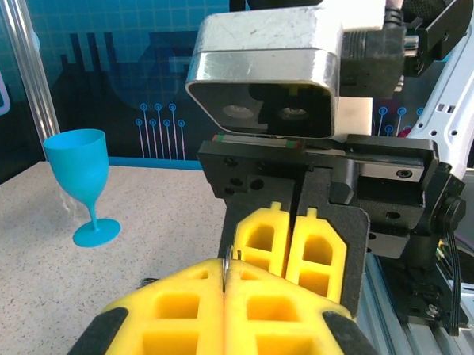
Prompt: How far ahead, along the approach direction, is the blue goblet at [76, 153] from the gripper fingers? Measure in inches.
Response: About 11.7 in along the axis.

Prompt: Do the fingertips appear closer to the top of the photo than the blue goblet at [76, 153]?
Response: No.

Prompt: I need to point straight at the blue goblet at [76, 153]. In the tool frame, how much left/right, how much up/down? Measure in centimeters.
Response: Move the gripper 19.7 cm to the left and 9.9 cm down.

